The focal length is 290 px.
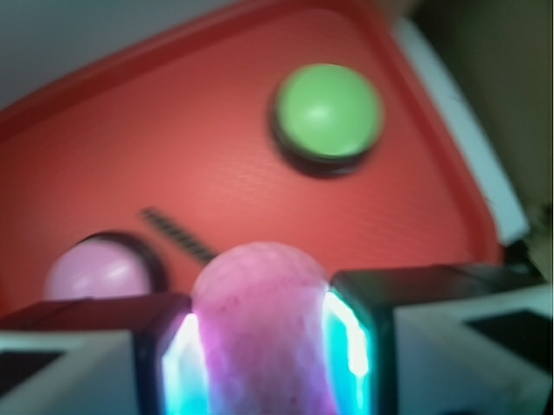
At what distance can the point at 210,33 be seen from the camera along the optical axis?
23.9cm

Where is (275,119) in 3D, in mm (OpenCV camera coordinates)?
(9, -69, 213)

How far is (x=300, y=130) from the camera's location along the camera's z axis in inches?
7.81

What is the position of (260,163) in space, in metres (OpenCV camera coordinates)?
(-0.002, -0.039, 0.231)

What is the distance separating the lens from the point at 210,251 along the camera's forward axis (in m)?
0.224

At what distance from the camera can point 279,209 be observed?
0.746 ft

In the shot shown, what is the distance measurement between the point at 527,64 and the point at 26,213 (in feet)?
1.340

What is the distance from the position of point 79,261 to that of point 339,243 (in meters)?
0.192

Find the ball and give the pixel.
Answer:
(260, 319)

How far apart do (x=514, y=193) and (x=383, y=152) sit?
0.420ft

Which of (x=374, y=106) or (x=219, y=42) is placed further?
(x=219, y=42)

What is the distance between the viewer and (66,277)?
0.632 feet

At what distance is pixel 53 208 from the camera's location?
227 millimetres

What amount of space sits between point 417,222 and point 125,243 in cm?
23.0

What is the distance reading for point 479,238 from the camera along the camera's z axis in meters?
0.220

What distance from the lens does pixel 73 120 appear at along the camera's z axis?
0.235 metres

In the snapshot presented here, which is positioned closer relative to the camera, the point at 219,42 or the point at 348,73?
the point at 348,73
